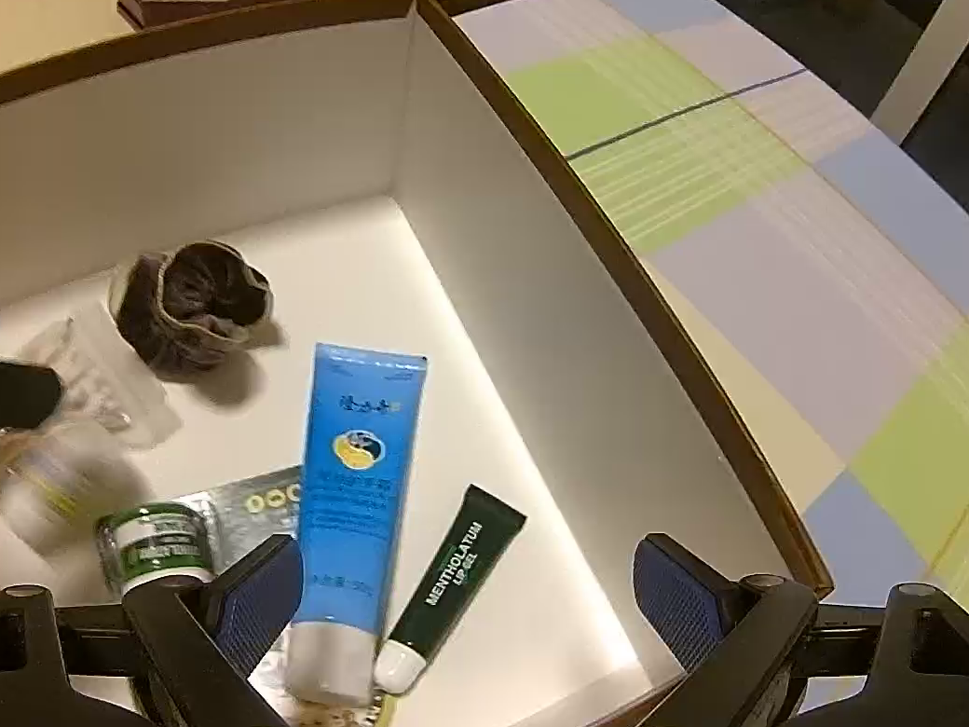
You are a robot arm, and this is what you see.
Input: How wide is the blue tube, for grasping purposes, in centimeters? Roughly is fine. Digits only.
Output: 3
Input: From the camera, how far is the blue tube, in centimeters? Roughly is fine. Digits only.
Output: 26
